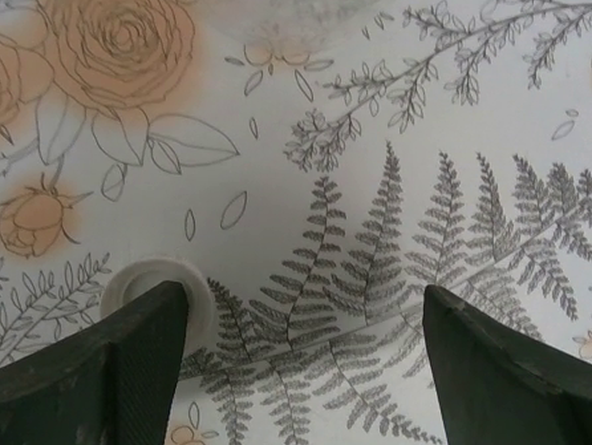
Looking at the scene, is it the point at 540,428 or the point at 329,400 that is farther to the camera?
the point at 329,400

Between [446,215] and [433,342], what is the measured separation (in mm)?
49

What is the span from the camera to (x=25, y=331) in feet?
0.486

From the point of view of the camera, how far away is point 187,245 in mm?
153

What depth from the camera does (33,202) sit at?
0.144 metres

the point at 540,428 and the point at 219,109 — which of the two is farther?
the point at 219,109

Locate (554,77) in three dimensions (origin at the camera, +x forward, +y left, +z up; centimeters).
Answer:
(16.6, -8.3, 4.7)

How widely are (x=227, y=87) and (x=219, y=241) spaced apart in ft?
0.147

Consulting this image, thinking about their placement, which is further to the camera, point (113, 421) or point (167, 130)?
point (167, 130)

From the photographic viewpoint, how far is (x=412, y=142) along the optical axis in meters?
0.161

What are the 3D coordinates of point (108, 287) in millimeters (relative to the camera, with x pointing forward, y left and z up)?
(150, 54, -19)

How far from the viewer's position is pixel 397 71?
157 millimetres

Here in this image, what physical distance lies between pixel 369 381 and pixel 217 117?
0.316 ft

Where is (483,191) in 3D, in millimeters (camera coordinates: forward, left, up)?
(167, -61, 10)

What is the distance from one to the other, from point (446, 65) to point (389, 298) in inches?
2.93

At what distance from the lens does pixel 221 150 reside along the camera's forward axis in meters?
0.151

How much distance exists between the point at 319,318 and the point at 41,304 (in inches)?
3.22

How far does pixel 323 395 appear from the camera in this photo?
0.547 feet

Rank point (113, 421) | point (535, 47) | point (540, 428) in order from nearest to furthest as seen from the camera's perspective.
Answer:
1. point (540, 428)
2. point (113, 421)
3. point (535, 47)

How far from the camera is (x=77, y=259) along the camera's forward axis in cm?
14.8

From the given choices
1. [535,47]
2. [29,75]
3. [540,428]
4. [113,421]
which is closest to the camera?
[540,428]

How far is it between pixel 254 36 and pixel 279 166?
0.123 feet

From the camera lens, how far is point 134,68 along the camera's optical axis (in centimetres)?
14.4
